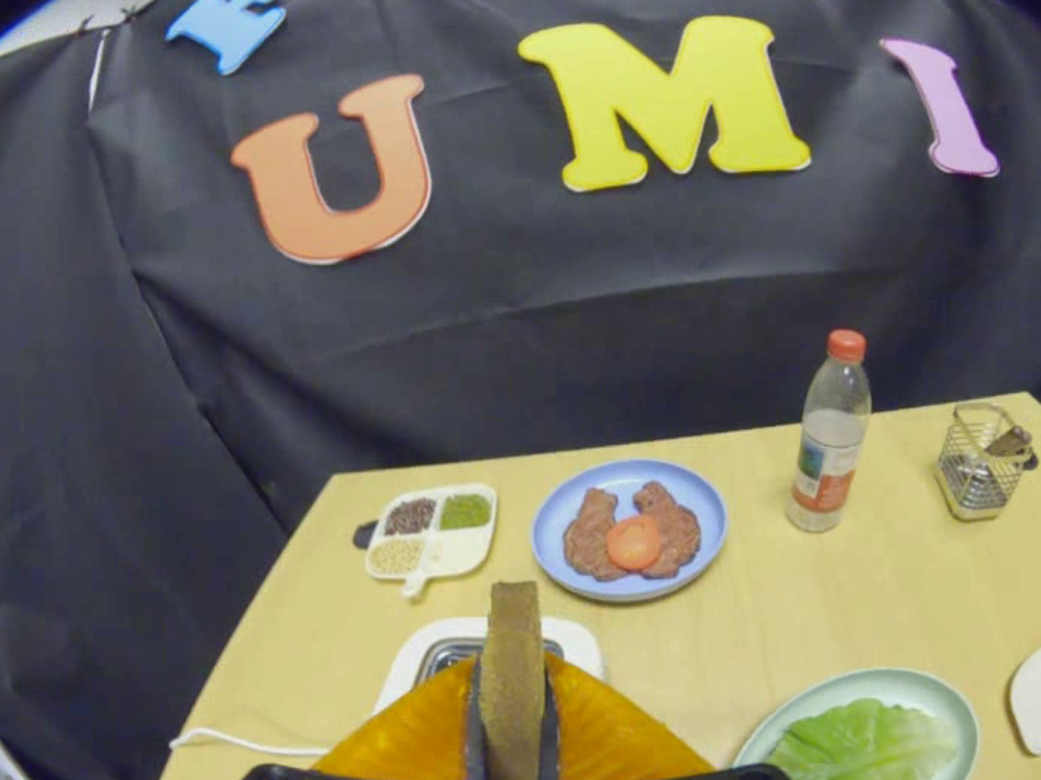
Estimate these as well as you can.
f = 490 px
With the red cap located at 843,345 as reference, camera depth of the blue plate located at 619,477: farther.
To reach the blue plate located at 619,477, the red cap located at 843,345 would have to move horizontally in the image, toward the left.
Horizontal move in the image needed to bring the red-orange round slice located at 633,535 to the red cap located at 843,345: right.
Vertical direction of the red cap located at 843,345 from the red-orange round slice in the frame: up
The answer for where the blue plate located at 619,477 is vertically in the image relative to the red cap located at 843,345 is down.
